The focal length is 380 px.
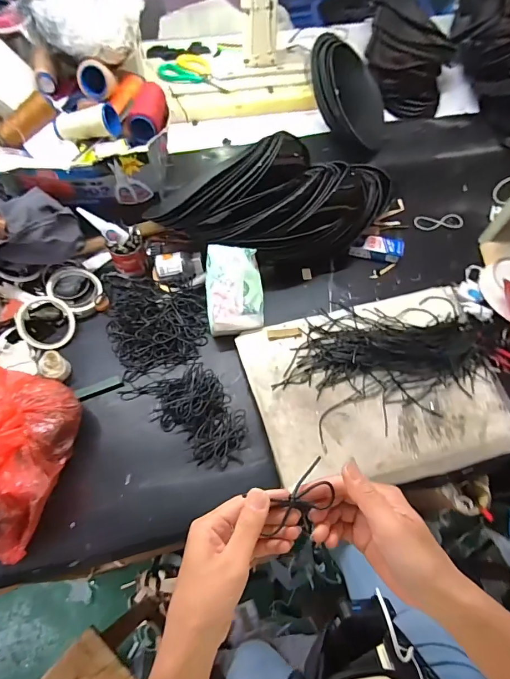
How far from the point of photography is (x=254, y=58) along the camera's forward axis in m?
0.916

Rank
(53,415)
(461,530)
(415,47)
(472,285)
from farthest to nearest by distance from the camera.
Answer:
(461,530)
(415,47)
(472,285)
(53,415)

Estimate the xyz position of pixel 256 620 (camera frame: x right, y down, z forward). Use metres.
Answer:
(0.003, 0.838, 1.038)

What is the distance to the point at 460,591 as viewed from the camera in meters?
0.246

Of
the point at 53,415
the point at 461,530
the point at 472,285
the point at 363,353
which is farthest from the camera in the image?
the point at 461,530

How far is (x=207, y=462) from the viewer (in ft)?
2.020

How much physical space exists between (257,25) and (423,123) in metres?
0.406

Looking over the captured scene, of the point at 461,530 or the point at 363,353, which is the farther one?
the point at 461,530

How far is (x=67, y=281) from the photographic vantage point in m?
0.733

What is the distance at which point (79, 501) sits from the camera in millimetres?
559

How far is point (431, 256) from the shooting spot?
799mm

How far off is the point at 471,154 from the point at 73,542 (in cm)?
105.5

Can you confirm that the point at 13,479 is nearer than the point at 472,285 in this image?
Yes

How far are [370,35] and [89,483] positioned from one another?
112.2 centimetres

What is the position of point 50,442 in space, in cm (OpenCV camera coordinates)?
(-29.8, 15.3, 54.2)

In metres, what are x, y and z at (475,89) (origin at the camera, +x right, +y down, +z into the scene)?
(0.505, -0.563, 0.955)

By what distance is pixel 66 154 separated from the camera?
70.8 cm

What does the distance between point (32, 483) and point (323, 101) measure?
33.66 inches

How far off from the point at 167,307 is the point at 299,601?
96.0 cm

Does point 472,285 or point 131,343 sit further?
point 472,285

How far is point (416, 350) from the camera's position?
2.113ft

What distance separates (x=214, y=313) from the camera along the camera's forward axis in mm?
666

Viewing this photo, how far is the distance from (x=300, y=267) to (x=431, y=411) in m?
0.365
